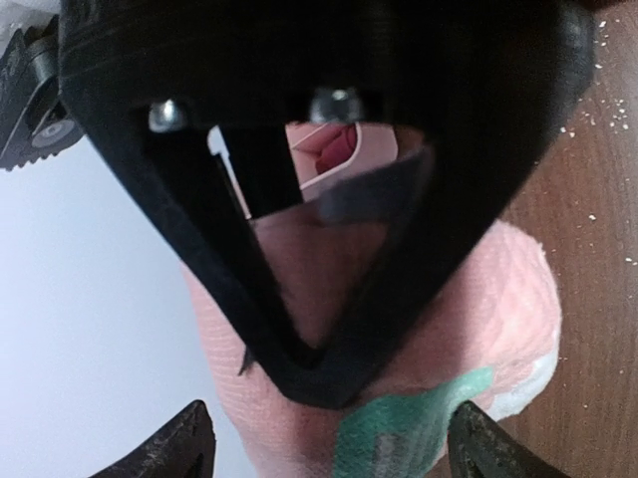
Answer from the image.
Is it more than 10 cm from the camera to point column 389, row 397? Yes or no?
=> no
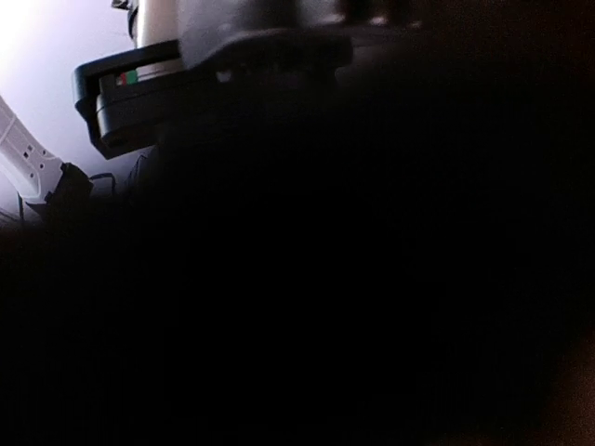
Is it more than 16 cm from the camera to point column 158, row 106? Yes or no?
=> no
